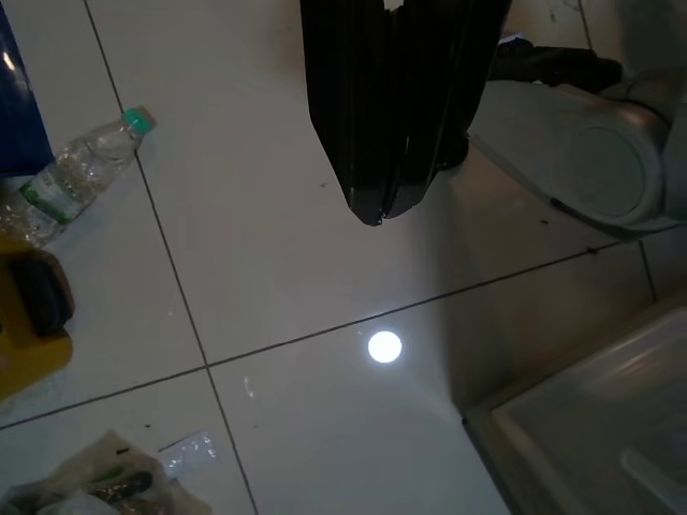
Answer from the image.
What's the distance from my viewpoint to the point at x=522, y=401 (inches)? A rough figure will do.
About 20 in.

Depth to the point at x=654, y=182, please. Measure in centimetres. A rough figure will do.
About 24 cm.

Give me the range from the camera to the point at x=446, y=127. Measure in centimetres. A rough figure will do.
About 7 cm.

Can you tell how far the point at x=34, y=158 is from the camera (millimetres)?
About 495 mm.

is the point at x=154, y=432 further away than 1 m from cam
No.

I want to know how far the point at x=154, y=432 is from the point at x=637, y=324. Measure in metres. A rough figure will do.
About 0.62 m.

